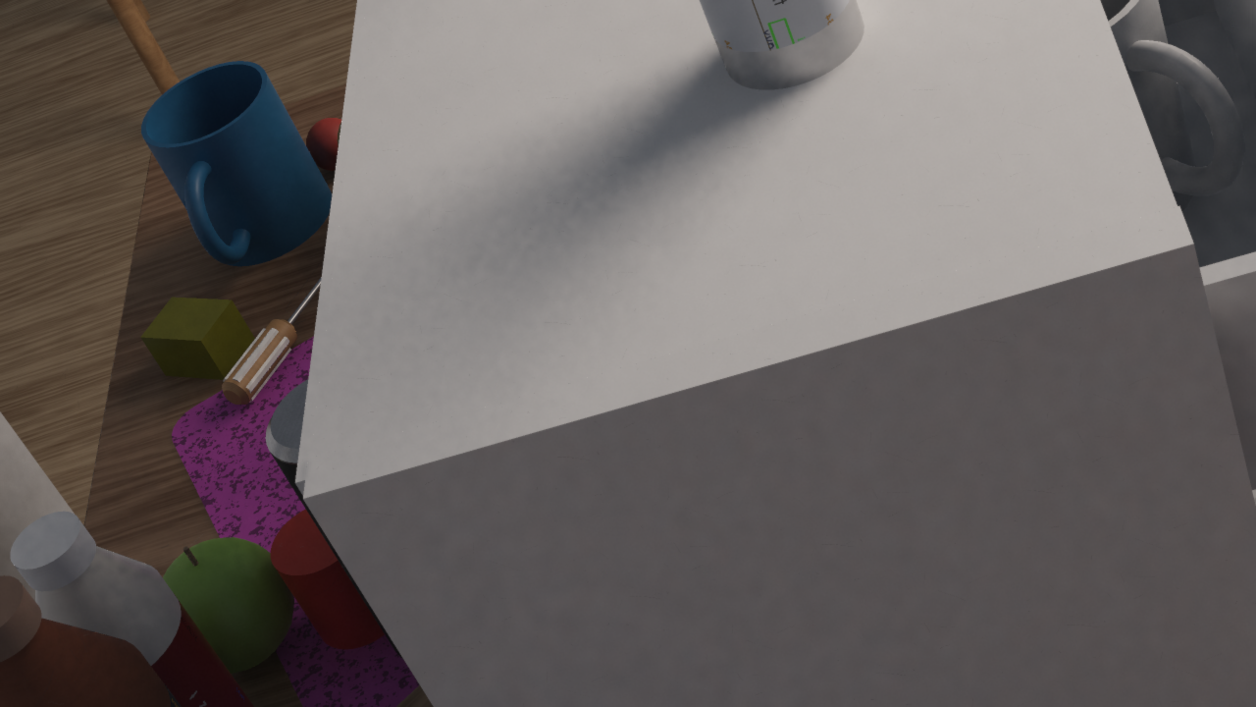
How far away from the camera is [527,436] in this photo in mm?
609

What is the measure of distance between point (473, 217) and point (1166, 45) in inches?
9.11

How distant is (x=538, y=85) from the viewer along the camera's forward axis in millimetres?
744

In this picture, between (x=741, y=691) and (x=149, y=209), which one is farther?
(x=149, y=209)

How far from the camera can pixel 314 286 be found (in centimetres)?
116.6

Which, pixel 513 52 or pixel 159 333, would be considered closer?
pixel 513 52

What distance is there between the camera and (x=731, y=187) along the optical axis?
66.2 centimetres

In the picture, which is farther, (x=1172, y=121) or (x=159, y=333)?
(x=159, y=333)

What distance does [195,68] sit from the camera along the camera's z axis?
296.7cm

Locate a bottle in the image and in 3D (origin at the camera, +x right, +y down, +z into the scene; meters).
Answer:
(122, 607), at (-0.198, 0.099, 0.856)

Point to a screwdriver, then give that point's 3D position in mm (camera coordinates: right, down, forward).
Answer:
[263,356], at (-188, 2, 1127)

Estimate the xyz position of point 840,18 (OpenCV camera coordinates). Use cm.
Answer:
(6.6, -10.5, 68.4)

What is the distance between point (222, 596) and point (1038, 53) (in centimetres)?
45.5

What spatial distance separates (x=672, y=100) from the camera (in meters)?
0.708

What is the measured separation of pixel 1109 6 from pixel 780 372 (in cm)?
25.3

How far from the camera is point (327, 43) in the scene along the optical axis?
289.0 centimetres

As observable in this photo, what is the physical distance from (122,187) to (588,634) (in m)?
2.247

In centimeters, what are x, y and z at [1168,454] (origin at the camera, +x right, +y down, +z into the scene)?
(15.3, 2.8, 62.0)

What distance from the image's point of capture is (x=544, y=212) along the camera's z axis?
686 millimetres
